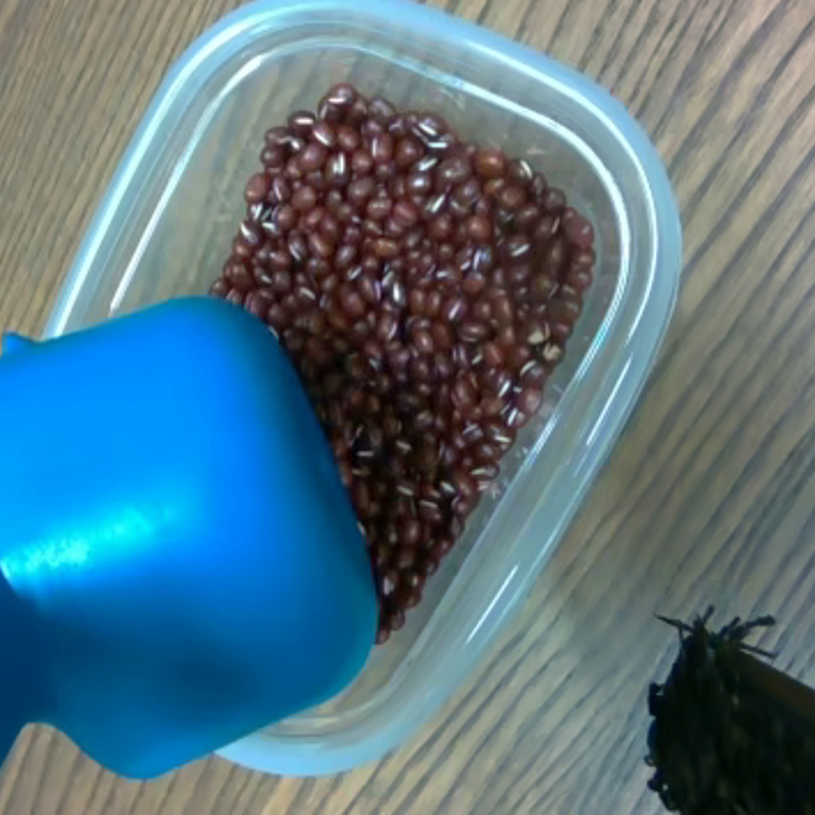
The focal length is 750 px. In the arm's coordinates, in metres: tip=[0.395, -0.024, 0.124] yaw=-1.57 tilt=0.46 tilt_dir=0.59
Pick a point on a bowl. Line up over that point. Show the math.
Bowl: pixel (307, 40)
Where the gripper would land: (412, 517)
Gap right in the picture ≈ -0.019 m
Gap up in the picture ≈ 0.106 m
Picture right, in the arm's axes = (cos(yaw), sin(yaw)) = (cos(-1.57), sin(-1.57)) = (0.001, -1.000)
Picture up, in the arm's axes = (-sin(yaw), cos(yaw)) = (1.000, 0.001)
Move = gap right × picture right + gap up × picture up = -0.019 × (0.001, -1.000) + 0.106 × (1.000, 0.001) = (0.106, 0.019) m
Target = tip + move = (0.395, -0.024) + (0.106, 0.019) = (0.501, -0.005) m
Length of the move = √(0.106² + 0.019²) = 0.108 m
Lined up already (within 0.02 m)? 0.108 ≥ 0.02, so no
